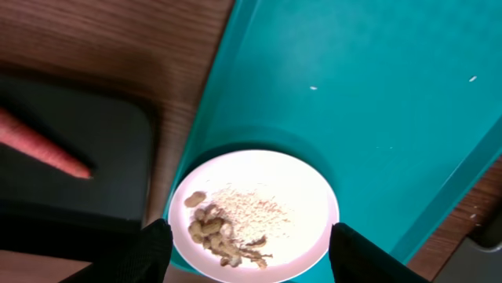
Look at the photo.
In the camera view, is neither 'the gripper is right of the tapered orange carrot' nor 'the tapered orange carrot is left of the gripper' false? yes
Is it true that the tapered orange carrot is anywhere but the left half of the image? no
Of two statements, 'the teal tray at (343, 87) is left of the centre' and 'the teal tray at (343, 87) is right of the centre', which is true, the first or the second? the second
